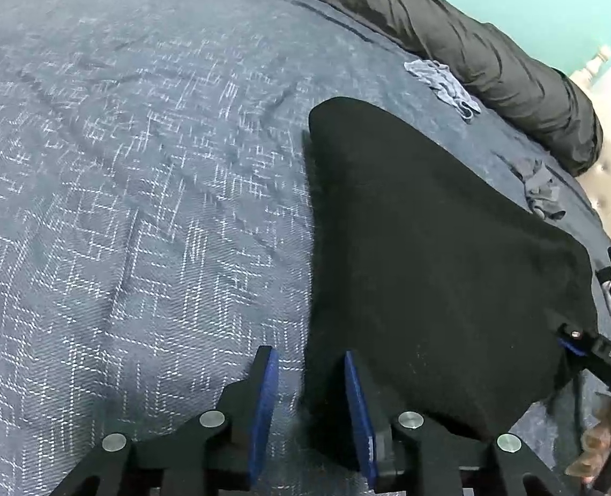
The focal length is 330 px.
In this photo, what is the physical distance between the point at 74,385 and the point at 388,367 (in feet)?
0.41

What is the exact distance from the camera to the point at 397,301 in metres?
0.14

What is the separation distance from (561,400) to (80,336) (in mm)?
417

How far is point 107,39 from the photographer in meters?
0.21

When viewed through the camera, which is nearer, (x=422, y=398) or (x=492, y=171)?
(x=422, y=398)

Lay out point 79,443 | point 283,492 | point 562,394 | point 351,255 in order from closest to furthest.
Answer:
point 79,443
point 283,492
point 351,255
point 562,394

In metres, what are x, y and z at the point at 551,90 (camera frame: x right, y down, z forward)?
(0.777, -0.521, 0.746)

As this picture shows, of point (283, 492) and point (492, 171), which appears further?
point (492, 171)

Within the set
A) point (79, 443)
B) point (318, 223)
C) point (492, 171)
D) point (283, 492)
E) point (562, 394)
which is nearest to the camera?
point (79, 443)

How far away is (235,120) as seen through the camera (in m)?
0.22

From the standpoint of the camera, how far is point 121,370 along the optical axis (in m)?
0.11

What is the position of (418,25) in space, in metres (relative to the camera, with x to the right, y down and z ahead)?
(0.270, -0.545, 0.635)

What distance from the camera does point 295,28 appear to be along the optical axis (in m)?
0.41

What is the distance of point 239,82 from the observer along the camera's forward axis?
9.85 inches

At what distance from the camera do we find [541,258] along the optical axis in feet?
0.90

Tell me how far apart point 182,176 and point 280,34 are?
0.31 meters

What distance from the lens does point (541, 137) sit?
84.4 cm

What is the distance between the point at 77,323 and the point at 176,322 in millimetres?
44

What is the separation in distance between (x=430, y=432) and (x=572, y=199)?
105.4 cm

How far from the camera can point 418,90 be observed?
0.52 m

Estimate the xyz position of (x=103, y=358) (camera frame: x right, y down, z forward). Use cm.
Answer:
(-8.0, 4.2, 10.7)

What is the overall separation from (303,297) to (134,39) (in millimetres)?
273

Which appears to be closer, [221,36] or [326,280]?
[326,280]
